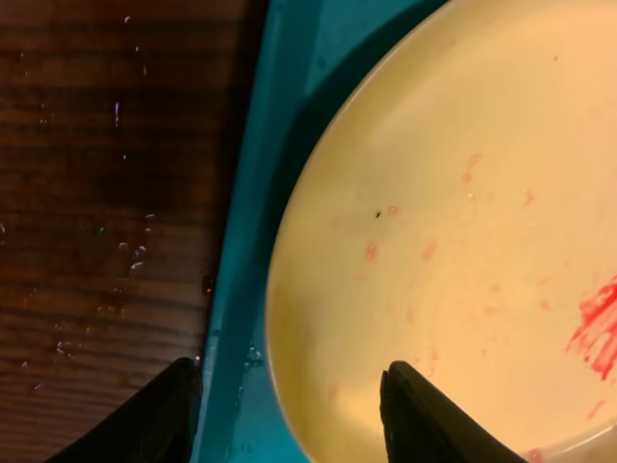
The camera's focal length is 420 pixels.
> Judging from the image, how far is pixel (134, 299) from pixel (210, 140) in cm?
5.4 centimeters.
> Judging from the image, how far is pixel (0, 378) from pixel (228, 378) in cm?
7.2 centimeters.
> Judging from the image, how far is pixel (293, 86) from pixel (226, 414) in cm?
10.9 centimeters.
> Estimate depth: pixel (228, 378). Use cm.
13.8 centimeters.
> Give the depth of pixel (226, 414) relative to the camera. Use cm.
14.2 centimeters.
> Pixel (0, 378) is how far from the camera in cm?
12.8 centimeters.
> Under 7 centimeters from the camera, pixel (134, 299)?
No.
